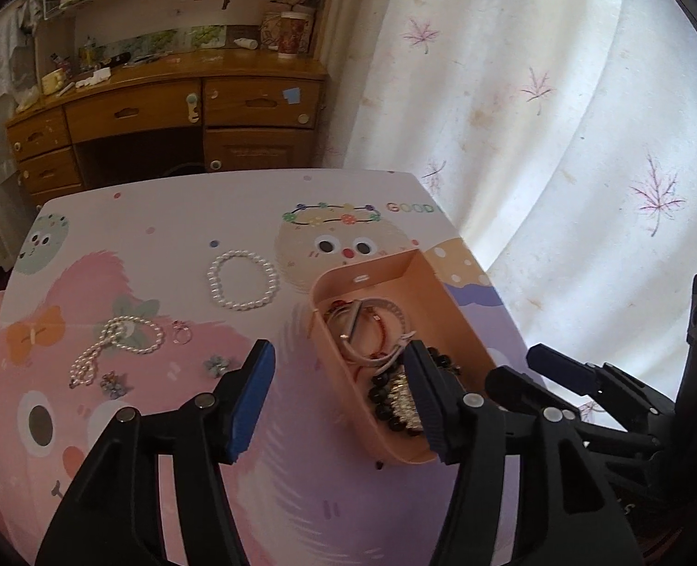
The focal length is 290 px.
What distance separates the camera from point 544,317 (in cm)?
28.8

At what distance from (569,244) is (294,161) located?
823mm

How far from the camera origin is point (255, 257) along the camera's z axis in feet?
0.979

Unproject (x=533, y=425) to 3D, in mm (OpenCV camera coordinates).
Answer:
(55, 44, 64)

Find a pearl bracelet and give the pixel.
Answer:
(242,279)

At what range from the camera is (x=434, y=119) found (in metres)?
0.424

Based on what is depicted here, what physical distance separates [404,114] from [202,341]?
1.591ft

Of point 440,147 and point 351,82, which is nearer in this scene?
point 440,147

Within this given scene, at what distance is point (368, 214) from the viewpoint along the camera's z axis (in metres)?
0.389

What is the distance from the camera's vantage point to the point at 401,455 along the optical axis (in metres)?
0.207

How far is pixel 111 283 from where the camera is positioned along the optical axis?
0.757 ft

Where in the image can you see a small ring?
[182, 334]

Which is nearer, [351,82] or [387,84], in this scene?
[387,84]

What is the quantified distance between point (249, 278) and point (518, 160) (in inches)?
14.35

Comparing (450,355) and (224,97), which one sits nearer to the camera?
(450,355)

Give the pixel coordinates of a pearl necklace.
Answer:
(116, 341)

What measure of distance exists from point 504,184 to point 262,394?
0.372m

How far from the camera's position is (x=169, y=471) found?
155 mm

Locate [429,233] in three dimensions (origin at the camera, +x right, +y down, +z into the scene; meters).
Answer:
(0.118, -0.071, 0.397)

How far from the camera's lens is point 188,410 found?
0.224 ft
